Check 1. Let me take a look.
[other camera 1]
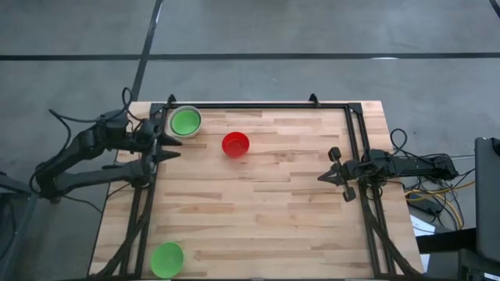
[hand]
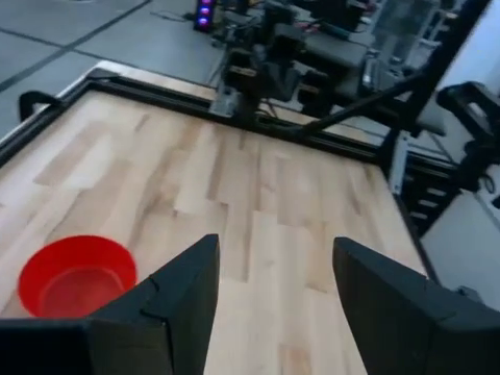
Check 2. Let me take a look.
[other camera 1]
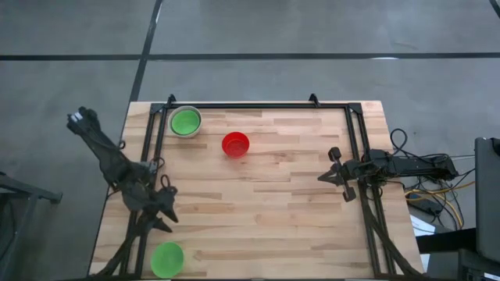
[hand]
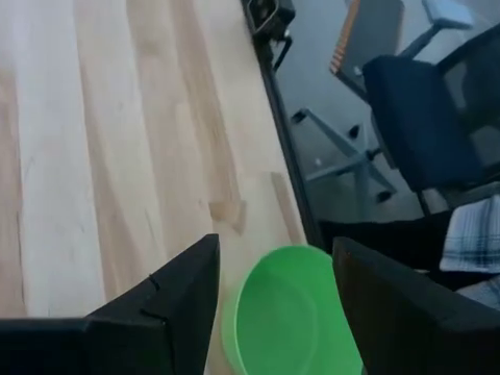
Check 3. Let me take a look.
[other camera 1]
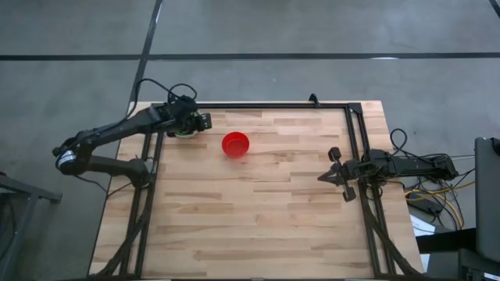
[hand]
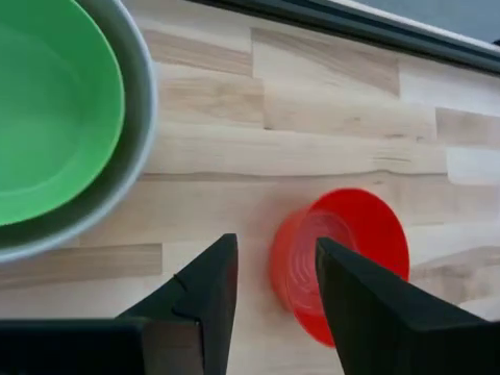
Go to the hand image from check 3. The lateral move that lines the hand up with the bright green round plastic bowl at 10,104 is 15 centimetres left.
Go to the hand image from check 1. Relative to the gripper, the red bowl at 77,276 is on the left.
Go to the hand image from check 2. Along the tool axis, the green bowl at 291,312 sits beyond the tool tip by 15 centimetres.
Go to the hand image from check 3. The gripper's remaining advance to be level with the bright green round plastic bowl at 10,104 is 10 centimetres.
